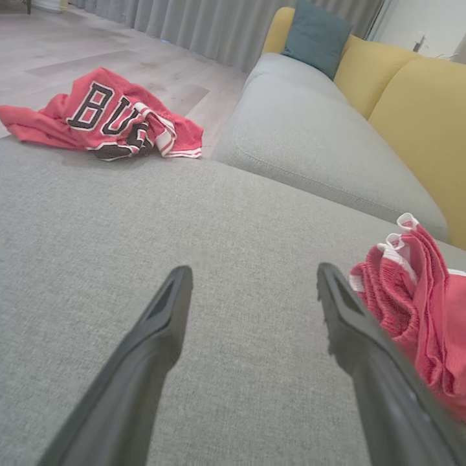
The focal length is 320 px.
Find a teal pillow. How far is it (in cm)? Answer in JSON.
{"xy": [318, 33], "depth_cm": 235.6}
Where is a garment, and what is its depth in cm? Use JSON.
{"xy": [111, 120], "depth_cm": 34.7}
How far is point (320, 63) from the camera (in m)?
2.42
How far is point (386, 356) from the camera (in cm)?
6.9
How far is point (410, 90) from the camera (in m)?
1.23
